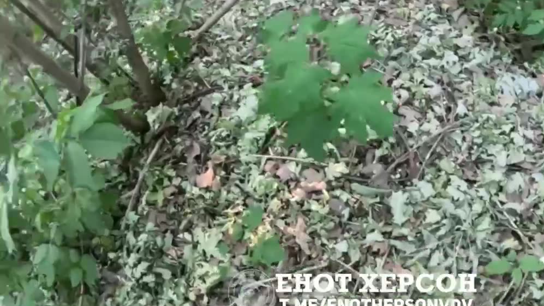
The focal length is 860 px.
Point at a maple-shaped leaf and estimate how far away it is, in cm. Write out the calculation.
Position in the image: (293, 91)
Edges: (259, 111), (328, 71)
Apparent size = √((328 − 259)² + (111 − 71)²) = 80 px
Real size ≈ 14.0 cm
Distance = focal length × real size ÷ apparent size = 860 × 14.0 ÷ 80 = 150.5 cm
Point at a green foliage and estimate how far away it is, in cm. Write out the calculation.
Position in the image: (321, 85)
Edges: (274, 15), (365, 141)
Apparent size = √((365 − 274)² + (141 − 15)²) = 155 px
Real size ≈ 27.7 cm
Distance = focal length × real size ÷ apparent size = 860 × 27.7 ÷ 155 = 153.7 cm
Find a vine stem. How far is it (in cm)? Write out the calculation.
Position in the image: (141, 179)
Edges: (121, 230), (162, 136)
Apparent size = √((162 − 121)² + (230 − 136)²) = 103 px
Real size ≈ 23.9 cm
Distance = focal length × real size ÷ apparent size = 860 × 23.9 ÷ 103 = 199.6 cm
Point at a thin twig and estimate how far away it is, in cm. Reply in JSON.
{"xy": [84, 22], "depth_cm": 184.2}
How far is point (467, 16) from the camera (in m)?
2.218
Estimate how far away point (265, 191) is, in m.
1.969
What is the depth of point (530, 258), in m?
1.885
